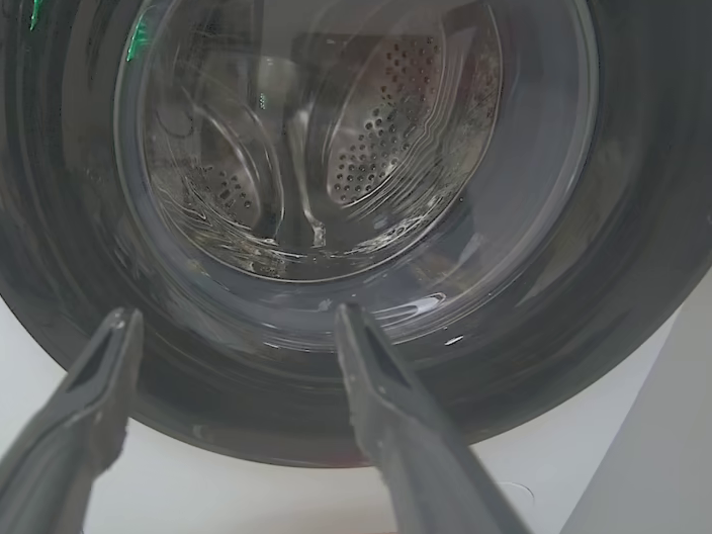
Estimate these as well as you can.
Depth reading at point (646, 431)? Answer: Approx. 87.2 centimeters
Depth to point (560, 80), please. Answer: Approx. 36.0 centimeters
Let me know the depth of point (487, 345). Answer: Approx. 40.1 centimeters
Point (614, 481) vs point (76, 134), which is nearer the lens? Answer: Point (76, 134)
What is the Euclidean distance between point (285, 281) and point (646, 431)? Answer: Approx. 72.1 centimeters
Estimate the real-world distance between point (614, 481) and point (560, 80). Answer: Approx. 63.4 centimeters
